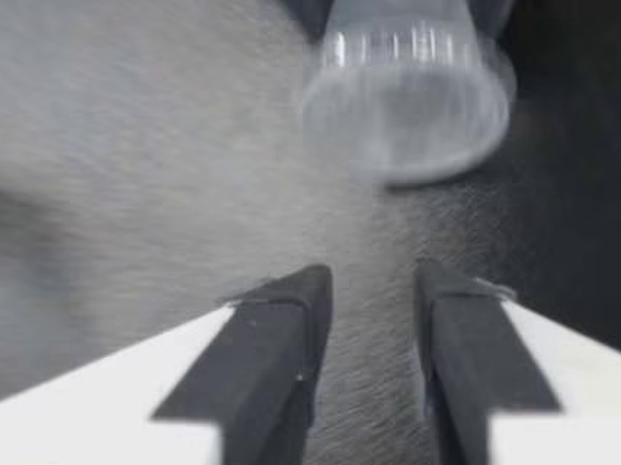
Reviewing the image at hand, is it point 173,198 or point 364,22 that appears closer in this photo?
point 364,22

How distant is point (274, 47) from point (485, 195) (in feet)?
0.216

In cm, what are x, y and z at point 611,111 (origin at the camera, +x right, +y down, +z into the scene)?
(6.5, -2.6, 19.9)

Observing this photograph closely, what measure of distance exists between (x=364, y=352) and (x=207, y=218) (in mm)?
53

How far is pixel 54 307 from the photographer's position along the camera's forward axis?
9.60 inches

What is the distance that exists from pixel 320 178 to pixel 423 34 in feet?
0.204

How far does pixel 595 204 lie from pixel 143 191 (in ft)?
0.368

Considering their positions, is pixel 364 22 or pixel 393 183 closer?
pixel 364 22

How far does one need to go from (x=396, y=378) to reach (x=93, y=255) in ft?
0.286

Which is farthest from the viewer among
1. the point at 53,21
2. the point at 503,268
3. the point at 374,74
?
the point at 53,21

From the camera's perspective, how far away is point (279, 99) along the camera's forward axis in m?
0.229

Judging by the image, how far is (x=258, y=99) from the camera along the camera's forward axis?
0.760ft

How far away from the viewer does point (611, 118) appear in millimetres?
199

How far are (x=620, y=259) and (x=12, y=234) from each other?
0.157 m

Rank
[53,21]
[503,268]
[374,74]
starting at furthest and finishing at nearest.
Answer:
[53,21], [503,268], [374,74]

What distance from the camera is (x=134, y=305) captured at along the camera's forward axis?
0.770 ft

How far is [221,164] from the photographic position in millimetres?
233

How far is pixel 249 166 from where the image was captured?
0.230m

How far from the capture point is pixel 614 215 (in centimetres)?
19.5

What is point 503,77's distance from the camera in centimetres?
20.9

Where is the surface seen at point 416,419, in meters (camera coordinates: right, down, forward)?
(0.024, 0.042, 0.203)

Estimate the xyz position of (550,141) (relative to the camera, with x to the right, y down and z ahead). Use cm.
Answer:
(5.3, -2.0, 20.3)
